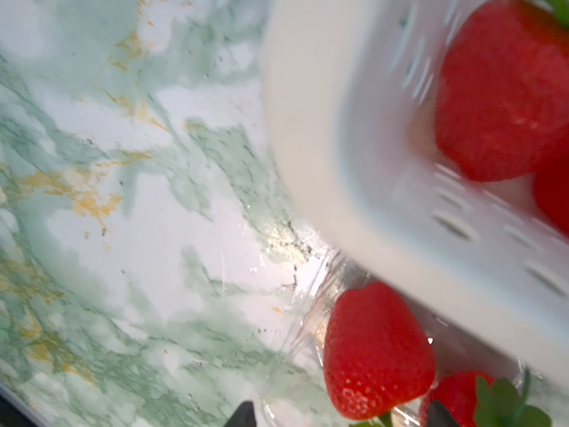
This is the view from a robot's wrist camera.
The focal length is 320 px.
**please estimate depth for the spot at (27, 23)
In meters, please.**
0.166

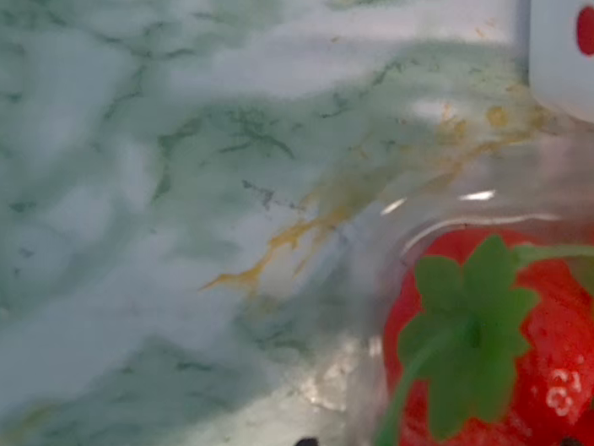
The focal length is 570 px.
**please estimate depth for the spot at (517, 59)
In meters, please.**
0.111

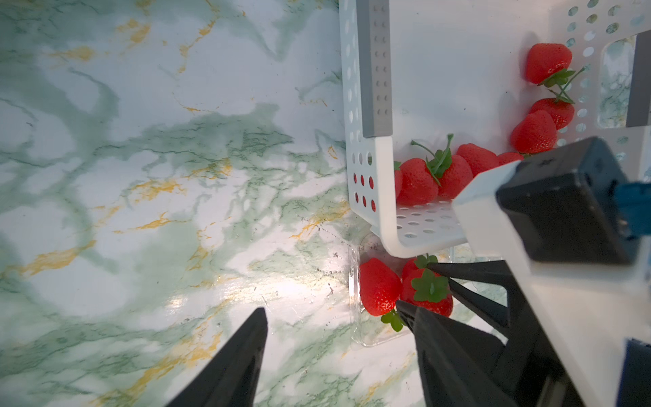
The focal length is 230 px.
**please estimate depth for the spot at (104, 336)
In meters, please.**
0.156

